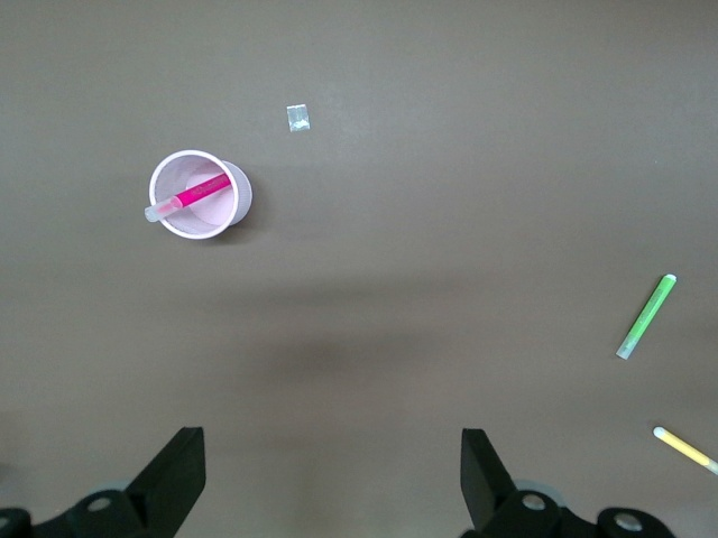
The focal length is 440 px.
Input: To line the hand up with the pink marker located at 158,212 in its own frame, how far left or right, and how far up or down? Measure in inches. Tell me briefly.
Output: Go 7.9 inches to the left and 4.0 inches up.
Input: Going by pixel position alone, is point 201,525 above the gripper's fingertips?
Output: No.
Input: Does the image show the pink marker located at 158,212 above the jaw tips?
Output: Yes.
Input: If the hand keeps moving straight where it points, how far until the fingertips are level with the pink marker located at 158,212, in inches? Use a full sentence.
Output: Along the tool axis, the pink marker located at 158,212 sits beyond the tool tip by 11.4 inches.
